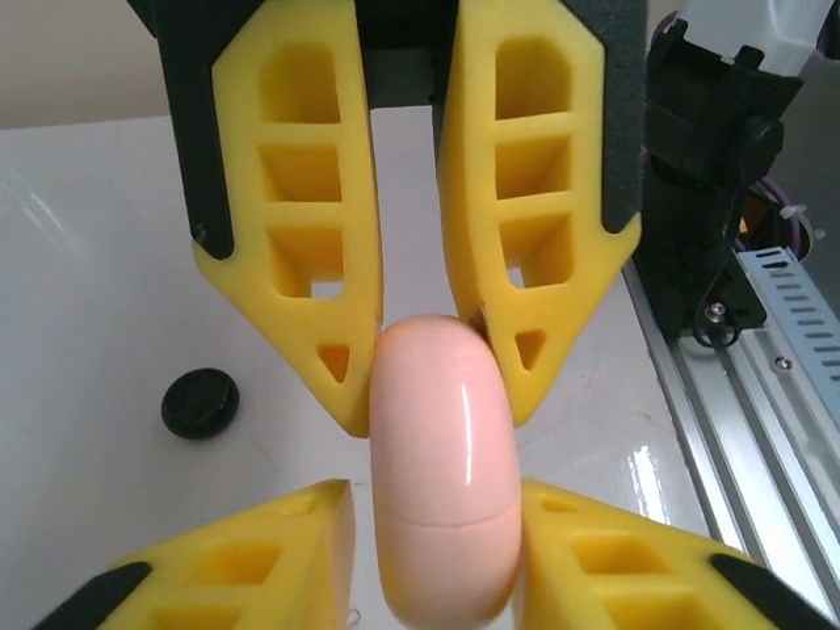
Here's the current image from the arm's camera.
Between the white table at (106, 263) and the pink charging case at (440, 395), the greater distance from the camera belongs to the white table.
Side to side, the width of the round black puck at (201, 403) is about five centimetres.
